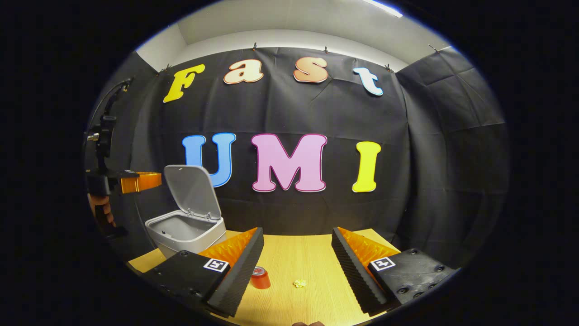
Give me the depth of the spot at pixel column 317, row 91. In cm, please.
The depth is 65.4 centimeters.

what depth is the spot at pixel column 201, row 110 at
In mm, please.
612 millimeters.

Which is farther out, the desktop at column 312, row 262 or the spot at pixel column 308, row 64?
That would be the spot at pixel column 308, row 64.

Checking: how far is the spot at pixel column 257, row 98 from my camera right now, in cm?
The camera is 63.5 centimeters from the spot at pixel column 257, row 98.

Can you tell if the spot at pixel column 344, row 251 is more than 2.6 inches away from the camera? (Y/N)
Y

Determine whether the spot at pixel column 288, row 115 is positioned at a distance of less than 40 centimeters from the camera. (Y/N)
N

